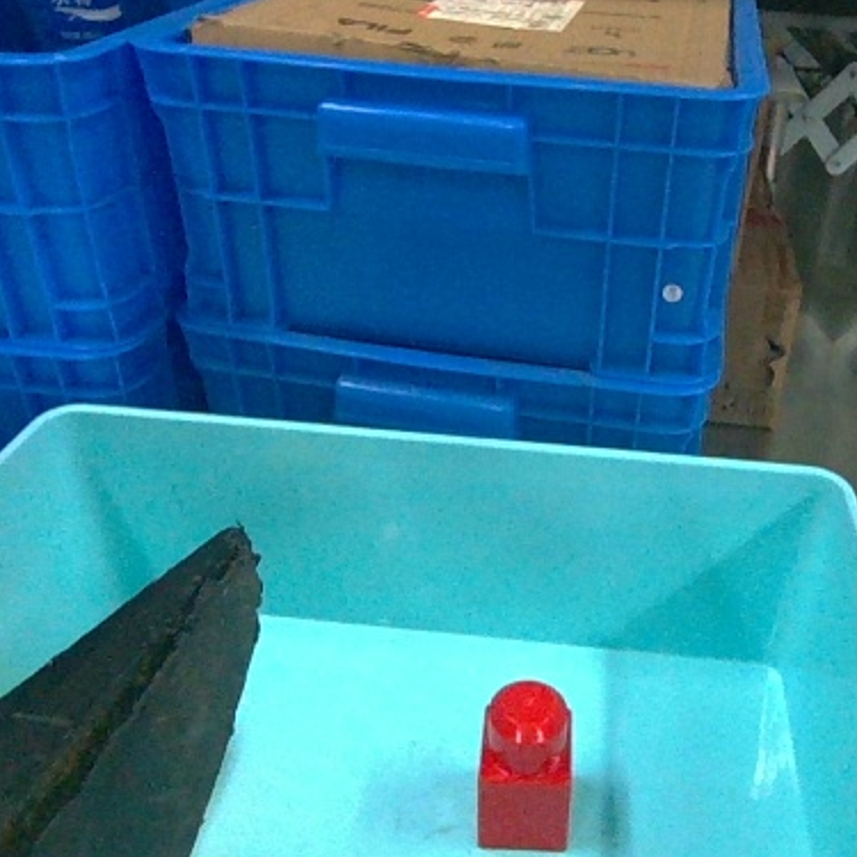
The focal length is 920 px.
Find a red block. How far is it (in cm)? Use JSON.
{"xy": [524, 771], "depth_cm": 29.6}
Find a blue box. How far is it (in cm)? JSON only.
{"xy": [81, 476], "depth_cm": 36.7}
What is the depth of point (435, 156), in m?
0.441
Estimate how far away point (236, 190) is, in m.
0.483
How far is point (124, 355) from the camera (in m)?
0.505
